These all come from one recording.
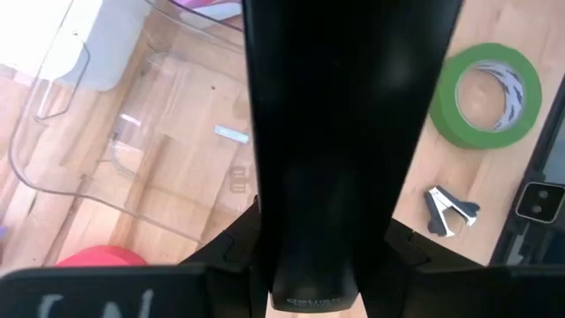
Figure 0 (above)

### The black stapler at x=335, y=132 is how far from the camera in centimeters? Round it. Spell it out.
five centimetres

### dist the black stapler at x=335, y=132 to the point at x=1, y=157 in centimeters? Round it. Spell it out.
forty-one centimetres

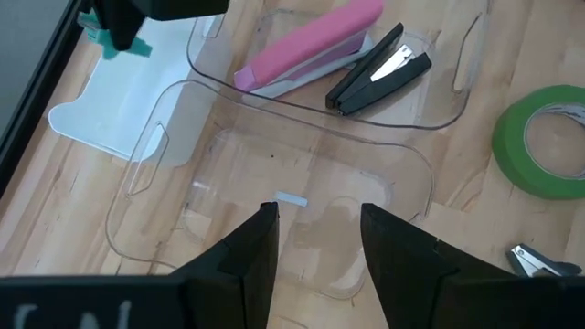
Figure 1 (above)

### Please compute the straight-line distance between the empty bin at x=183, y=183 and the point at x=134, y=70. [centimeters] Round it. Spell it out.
seventeen centimetres

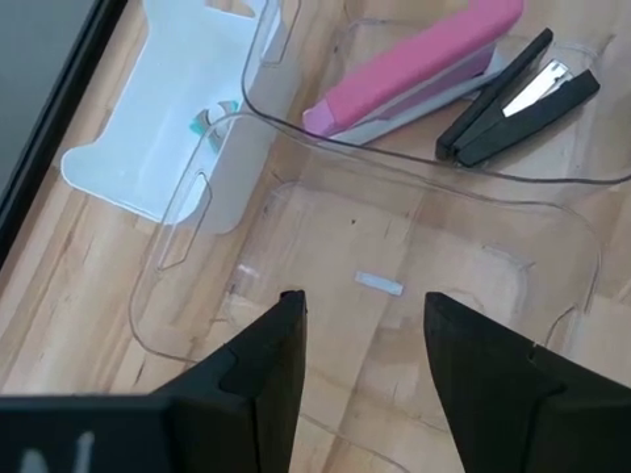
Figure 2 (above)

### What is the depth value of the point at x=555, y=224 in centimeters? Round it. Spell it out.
thirty-two centimetres

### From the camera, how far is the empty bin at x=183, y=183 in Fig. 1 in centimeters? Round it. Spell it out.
thirty-seven centimetres

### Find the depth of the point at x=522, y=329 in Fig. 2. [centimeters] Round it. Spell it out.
thirty-two centimetres

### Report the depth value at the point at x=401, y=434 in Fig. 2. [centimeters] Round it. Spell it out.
thirty-two centimetres

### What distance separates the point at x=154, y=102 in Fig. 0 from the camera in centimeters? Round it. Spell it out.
thirty-two centimetres

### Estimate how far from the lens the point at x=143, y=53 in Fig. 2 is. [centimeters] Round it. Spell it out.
thirty-nine centimetres

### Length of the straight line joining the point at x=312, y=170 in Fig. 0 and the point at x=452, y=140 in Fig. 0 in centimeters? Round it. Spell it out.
thirty-four centimetres

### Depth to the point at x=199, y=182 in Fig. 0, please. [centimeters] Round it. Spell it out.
thirty-three centimetres

